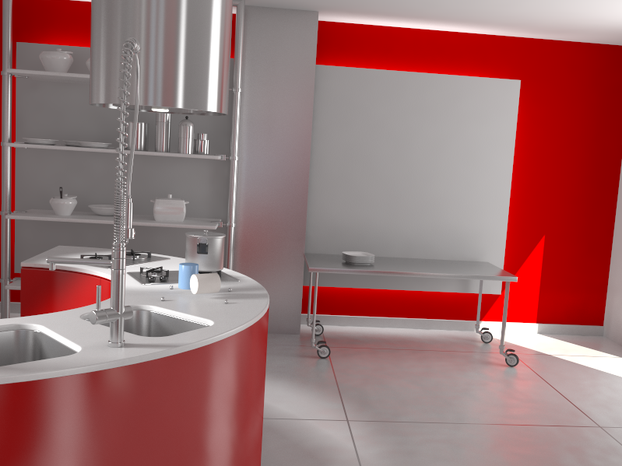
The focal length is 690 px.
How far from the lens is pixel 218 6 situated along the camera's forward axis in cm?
315

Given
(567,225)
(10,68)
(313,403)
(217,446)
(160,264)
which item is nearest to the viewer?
(217,446)

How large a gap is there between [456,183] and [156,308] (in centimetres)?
364

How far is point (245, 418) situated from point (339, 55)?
3.99 m

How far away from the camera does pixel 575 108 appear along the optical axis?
6.00 m

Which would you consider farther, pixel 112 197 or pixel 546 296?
pixel 546 296

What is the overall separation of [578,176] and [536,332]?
1.45 meters

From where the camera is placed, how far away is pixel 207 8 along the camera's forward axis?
310 centimetres

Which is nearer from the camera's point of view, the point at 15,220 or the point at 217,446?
the point at 217,446

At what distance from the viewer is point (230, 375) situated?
2365 millimetres

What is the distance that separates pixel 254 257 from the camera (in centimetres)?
562

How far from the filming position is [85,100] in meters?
5.47

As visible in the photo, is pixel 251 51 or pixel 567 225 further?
pixel 567 225

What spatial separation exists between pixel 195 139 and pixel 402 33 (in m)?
2.01

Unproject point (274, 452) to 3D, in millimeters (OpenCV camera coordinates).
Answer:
(-182, 1095, 3443)

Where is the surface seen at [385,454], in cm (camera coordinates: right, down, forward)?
(38, 112, 348)

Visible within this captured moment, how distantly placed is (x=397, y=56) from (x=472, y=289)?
208cm

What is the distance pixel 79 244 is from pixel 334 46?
2.65 m

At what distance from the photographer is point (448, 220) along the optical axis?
18.8ft

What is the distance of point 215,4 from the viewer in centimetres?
313

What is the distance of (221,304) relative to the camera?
2.71 metres

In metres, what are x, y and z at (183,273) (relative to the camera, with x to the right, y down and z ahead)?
(-0.52, 0.17, 2.86)

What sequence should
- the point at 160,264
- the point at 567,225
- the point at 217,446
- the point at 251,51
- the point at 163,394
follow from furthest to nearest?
the point at 567,225, the point at 251,51, the point at 160,264, the point at 217,446, the point at 163,394
